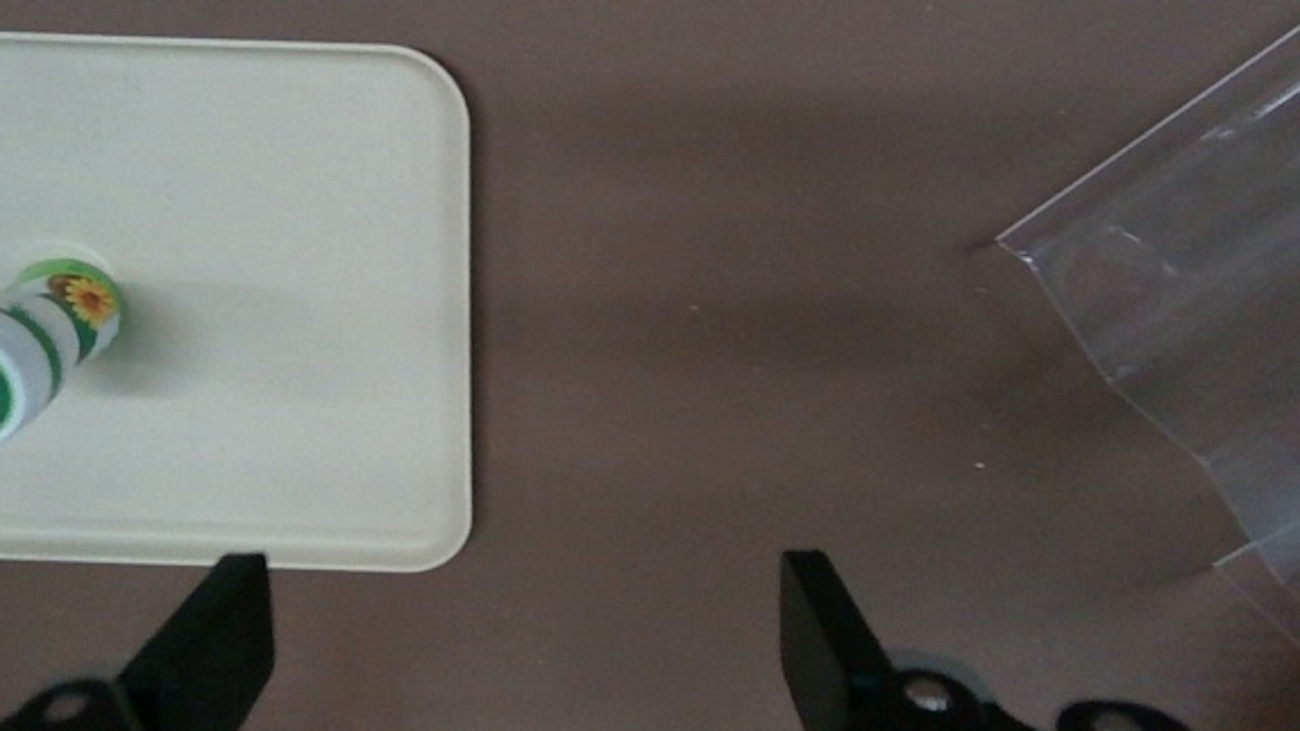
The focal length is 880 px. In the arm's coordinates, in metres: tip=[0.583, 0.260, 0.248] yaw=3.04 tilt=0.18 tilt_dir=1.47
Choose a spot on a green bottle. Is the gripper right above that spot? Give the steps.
Green bottle: at (5, 362)
Spot straight below the gripper: (564, 199)
Error right in the picture ~ -0.213 m
Error up in the picture ~ -0.038 m
Picture right, in the arm's axes = (cos(yaw), sin(yaw)) = (cos(3.04), sin(3.04)) = (-0.995, 0.101)
Picture up, in the arm's axes = (-sin(yaw), cos(yaw)) = (-0.101, -0.995)
Move = error right * picture right + error up * picture up = -0.213 * (-0.995, 0.101) + (-0.038) * (-0.101, -0.995) = (0.216, 0.016) m
Goal = tip + move = (0.583, 0.260) + (0.216, 0.016) = (0.799, 0.276) m
Length of the move = sqrt(0.216**2 + 0.016**2) = 0.217 m
Lined up (within 0.02 m)? 0.217 >= 0.02, so no
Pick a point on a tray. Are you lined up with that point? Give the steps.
Tray: at (302, 280)
Spot straight below the gripper: (564, 199)
Error right in the picture ~ -0.125 m
Error up in the picture ~ -0.036 m
Picture right, in the arm's axes = (cos(yaw), sin(yaw)) = (cos(3.04), sin(3.04)) = (-0.995, 0.101)
Picture up, in the arm's axes = (-sin(yaw), cos(yaw)) = (-0.101, -0.995)
Move = error right * picture right + error up * picture up = -0.125 * (-0.995, 0.101) + (-0.036) * (-0.101, -0.995) = (0.128, 0.023) m
Goal = tip + move = (0.583, 0.260) + (0.128, 0.023) = (0.711, 0.283) m
Length of the move = sqrt(0.128**2 + 0.023**2) = 0.130 m
Lined up (within 0.02 m)? 0.130 >= 0.02, so no
